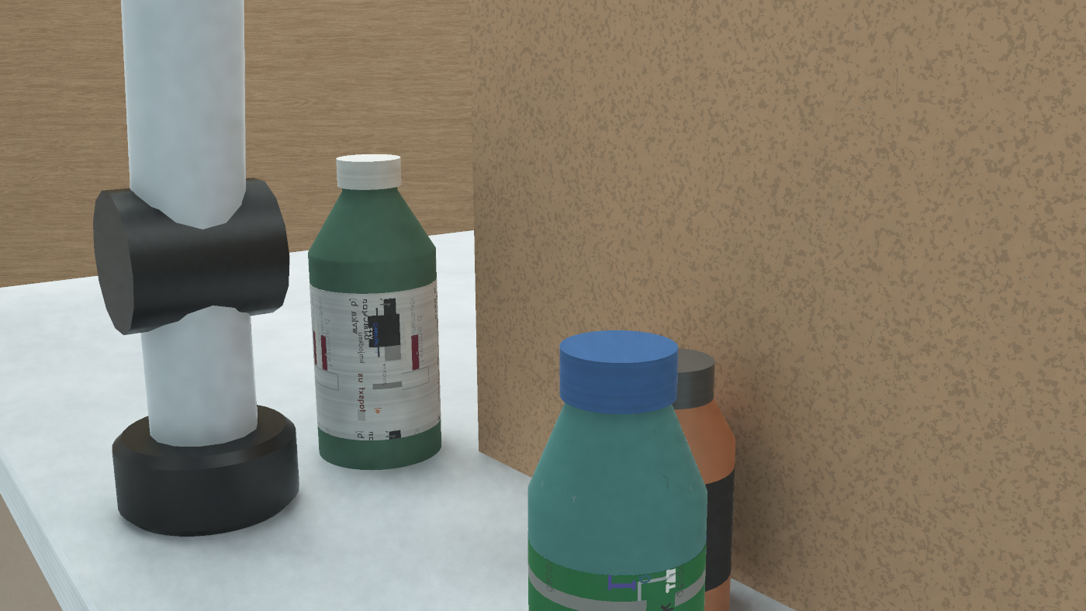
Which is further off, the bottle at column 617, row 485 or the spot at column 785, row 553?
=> spot at column 785, row 553
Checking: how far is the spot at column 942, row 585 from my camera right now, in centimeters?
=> 36.4
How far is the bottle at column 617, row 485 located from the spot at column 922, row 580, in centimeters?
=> 14.4
